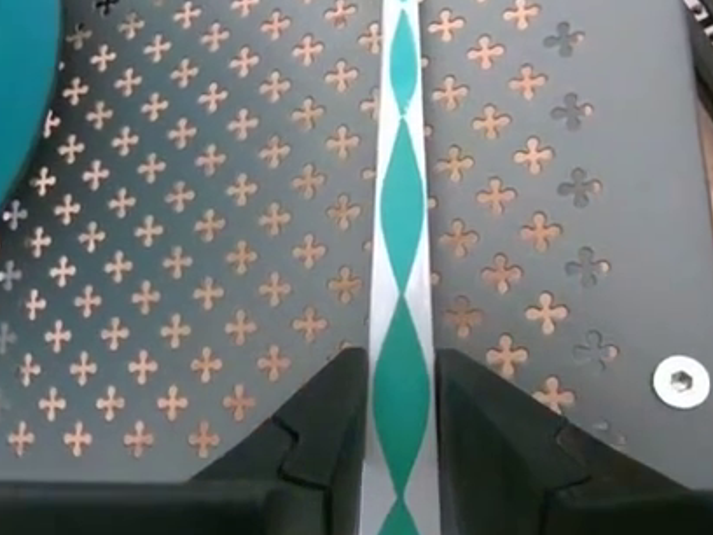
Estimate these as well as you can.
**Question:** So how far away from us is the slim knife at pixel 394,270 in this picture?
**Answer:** 4.5 inches.

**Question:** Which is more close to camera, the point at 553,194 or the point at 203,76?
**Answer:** The point at 553,194.

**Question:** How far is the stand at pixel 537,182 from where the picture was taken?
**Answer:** 4.5 inches.

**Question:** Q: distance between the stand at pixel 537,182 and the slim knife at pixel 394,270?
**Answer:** 1.3 inches.

